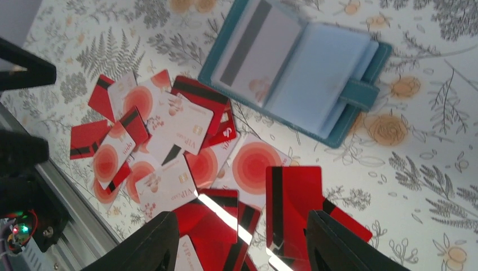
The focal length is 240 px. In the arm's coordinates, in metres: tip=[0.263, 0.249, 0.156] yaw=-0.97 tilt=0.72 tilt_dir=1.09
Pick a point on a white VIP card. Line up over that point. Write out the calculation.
White VIP card: at (166, 187)
Where the gripper would land: (306, 198)
Error right in the image ~ -0.164 m
Error up in the image ~ 0.008 m
Image right, in the arm's axes = (cos(yaw), sin(yaw)) = (cos(-0.97), sin(-0.97)) = (0.565, -0.825)
Image up, in the arm's axes = (-sin(yaw), cos(yaw)) = (0.825, 0.565)
Move = error right * image right + error up * image up = -0.164 * (0.565, -0.825) + 0.008 * (0.825, 0.565) = (-0.086, 0.140) m
Goal = tip + move = (0.263, 0.249) + (-0.086, 0.140) = (0.177, 0.389) m
Length of the move = sqrt((-0.086)**2 + 0.140**2) = 0.164 m
Lined up already (within 0.02 m)? 0.164 >= 0.02, so no
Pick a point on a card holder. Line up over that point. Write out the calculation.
Card holder: at (304, 84)
Where the gripper would land: (306, 198)
Error right in the image ~ 0.006 m
Error up in the image ~ 0.104 m
Image right, in the arm's axes = (cos(yaw), sin(yaw)) = (cos(-0.97), sin(-0.97)) = (0.565, -0.825)
Image up, in the arm's axes = (-sin(yaw), cos(yaw)) = (0.825, 0.565)
Move = error right * image right + error up * image up = 0.006 * (0.565, -0.825) + 0.104 * (0.825, 0.565) = (0.089, 0.054) m
Goal = tip + move = (0.263, 0.249) + (0.089, 0.054) = (0.352, 0.303) m
Length of the move = sqrt(0.089**2 + 0.054**2) = 0.104 m
Lined up already (within 0.02 m)? 0.104 >= 0.02, so no
